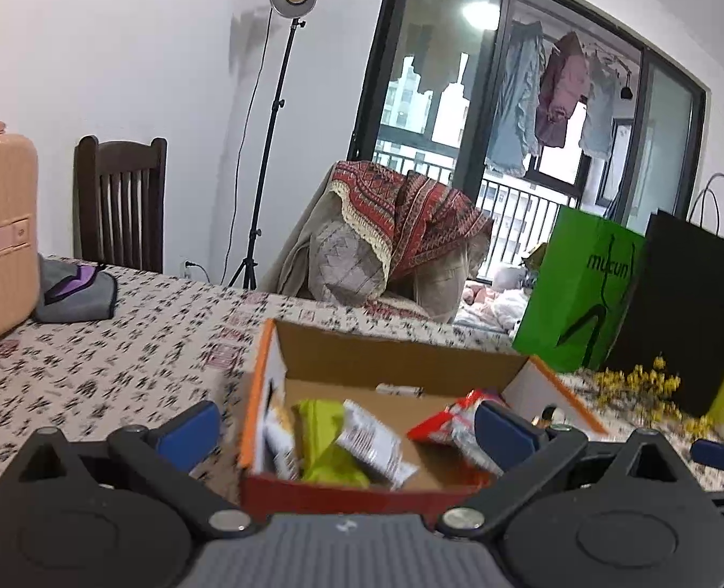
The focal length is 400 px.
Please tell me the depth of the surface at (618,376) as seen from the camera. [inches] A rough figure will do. around 21 inches
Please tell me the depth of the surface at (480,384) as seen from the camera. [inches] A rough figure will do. around 19 inches
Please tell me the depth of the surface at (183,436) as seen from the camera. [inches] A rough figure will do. around 4 inches
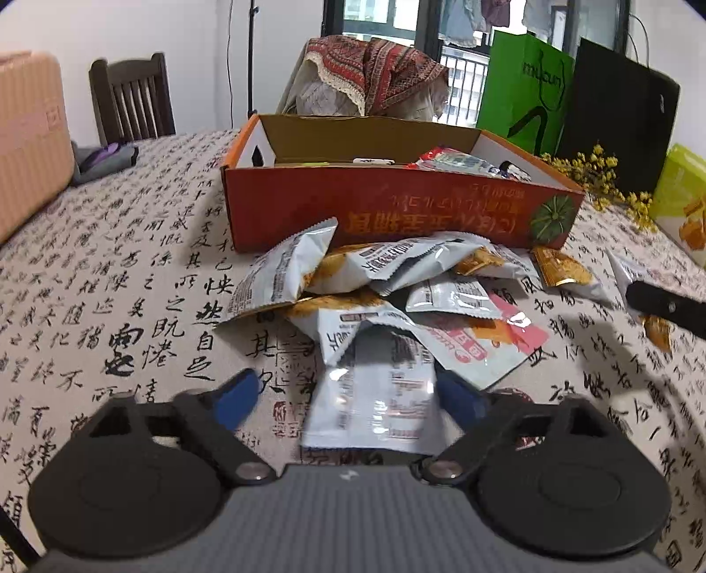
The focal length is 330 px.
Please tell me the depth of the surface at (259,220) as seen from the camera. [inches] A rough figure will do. around 9 inches
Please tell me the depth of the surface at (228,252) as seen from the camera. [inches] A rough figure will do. around 10 inches
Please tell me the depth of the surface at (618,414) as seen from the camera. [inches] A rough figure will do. around 6 inches
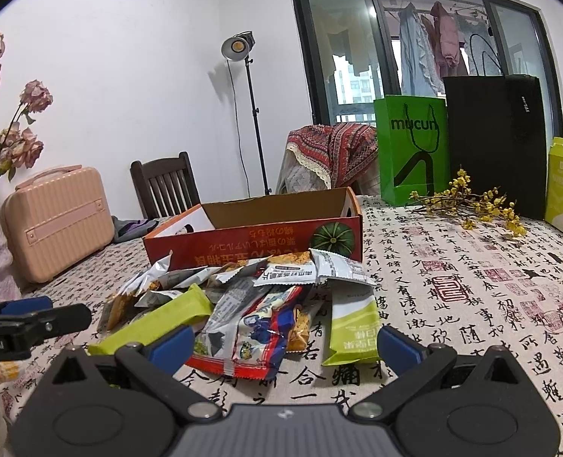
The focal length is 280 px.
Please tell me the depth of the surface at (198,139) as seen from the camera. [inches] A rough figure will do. around 61 inches
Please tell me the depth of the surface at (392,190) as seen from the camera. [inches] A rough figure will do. around 25 inches
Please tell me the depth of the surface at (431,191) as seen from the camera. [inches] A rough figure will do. around 25 inches
